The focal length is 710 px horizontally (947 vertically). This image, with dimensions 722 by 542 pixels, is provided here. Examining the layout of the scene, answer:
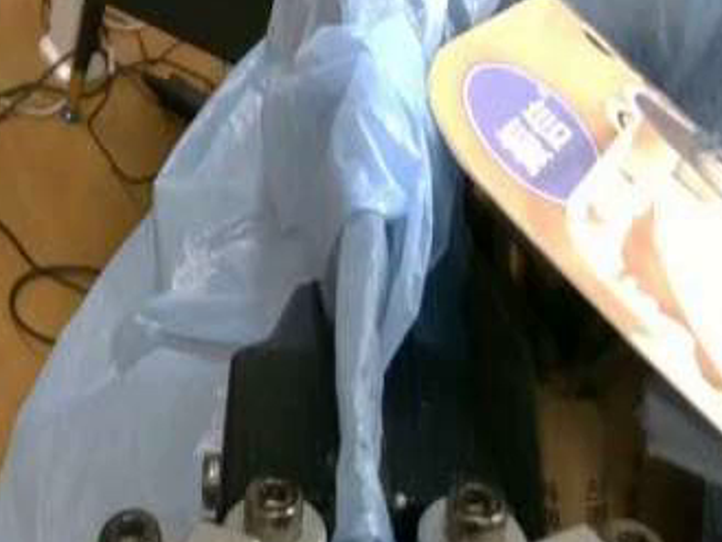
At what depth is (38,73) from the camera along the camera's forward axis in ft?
4.054

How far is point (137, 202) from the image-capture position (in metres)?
1.192

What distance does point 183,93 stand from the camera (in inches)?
53.78

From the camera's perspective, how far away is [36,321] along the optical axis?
99.9 centimetres

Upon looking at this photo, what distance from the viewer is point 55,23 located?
126.6 centimetres

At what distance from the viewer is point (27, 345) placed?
38.36 inches

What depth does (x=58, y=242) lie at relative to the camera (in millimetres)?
1084

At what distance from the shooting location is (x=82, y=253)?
3.591ft

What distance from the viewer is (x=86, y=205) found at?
3.759ft
